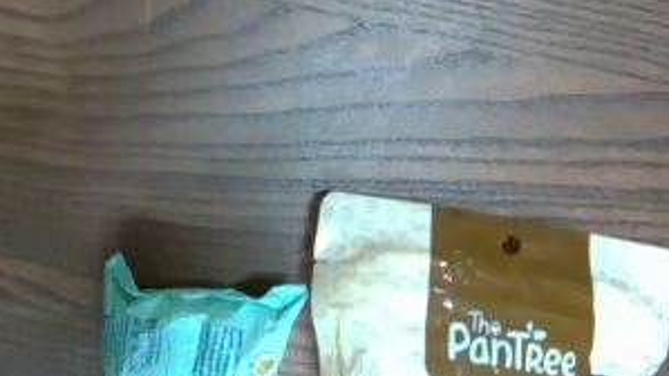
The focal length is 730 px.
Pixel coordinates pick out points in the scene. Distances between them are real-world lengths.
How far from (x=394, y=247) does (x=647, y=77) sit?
0.128 metres

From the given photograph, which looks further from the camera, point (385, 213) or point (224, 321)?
point (385, 213)

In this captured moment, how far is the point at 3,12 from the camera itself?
26.7 centimetres

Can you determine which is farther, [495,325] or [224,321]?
[495,325]

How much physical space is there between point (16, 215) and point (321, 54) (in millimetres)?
139

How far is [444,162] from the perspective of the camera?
30.7 centimetres

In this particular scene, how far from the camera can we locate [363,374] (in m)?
0.280

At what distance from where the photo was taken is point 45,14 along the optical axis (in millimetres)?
270

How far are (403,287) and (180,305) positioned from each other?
0.084m

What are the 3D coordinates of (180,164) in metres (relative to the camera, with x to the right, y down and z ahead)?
(-0.062, -0.009, 0.287)

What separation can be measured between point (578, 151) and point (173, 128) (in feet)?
0.544

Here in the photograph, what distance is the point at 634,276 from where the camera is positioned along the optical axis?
1.051 feet

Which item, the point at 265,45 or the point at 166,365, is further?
the point at 265,45

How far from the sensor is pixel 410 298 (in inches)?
11.18

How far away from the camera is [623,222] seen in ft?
1.064

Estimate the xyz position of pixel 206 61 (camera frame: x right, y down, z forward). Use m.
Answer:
(-0.051, -0.050, 0.284)

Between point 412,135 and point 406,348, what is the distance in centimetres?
8.4

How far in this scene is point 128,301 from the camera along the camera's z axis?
0.855 feet

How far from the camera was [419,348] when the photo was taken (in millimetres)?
281

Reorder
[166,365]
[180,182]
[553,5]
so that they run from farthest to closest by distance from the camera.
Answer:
[553,5]
[180,182]
[166,365]

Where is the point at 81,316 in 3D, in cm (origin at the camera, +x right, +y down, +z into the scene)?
(-10.3, 5.3, 28.7)

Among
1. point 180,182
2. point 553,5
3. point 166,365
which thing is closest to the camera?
point 166,365

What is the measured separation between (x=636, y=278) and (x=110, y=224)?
215mm
